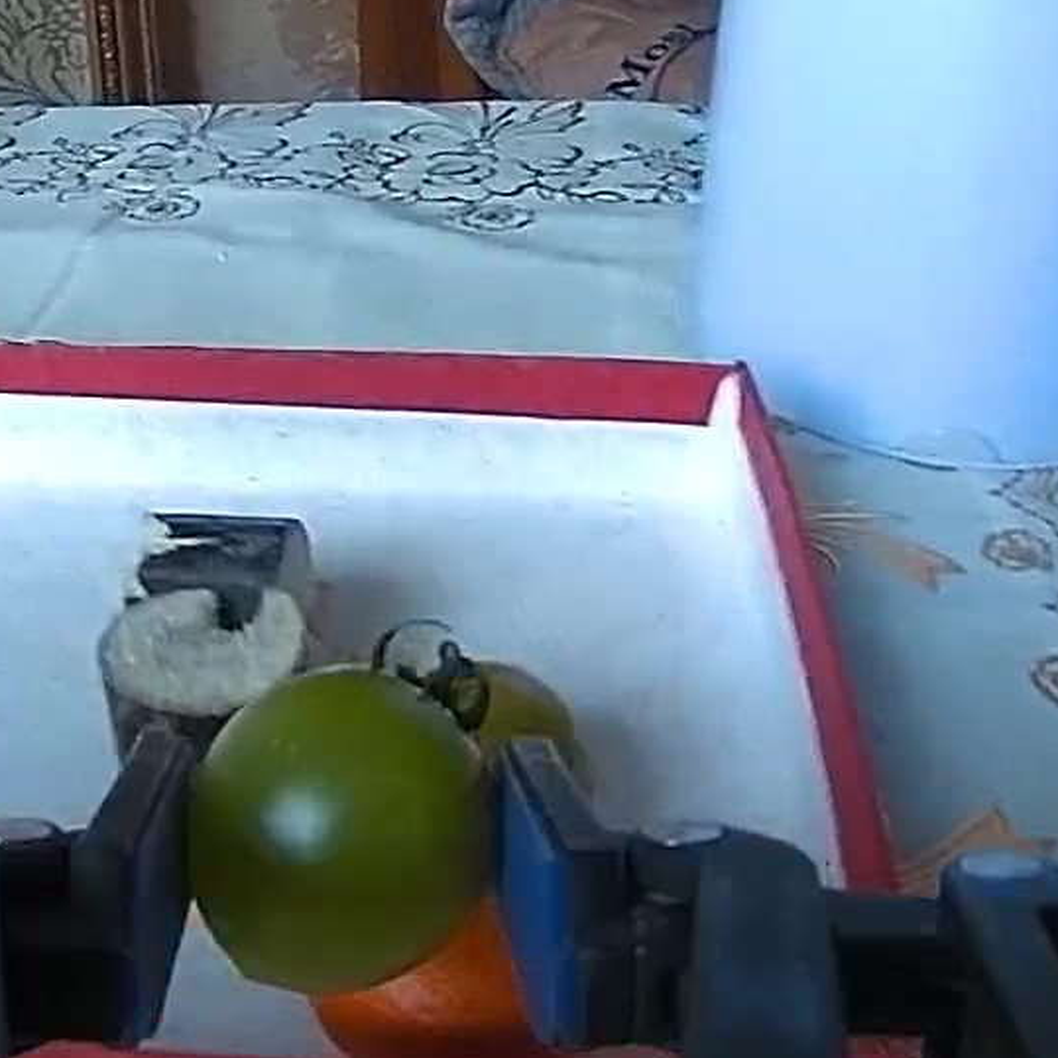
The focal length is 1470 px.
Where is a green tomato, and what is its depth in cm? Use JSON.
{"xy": [339, 830], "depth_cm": 12.5}
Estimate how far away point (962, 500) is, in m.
0.34
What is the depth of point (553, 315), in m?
0.44
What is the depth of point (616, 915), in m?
0.10
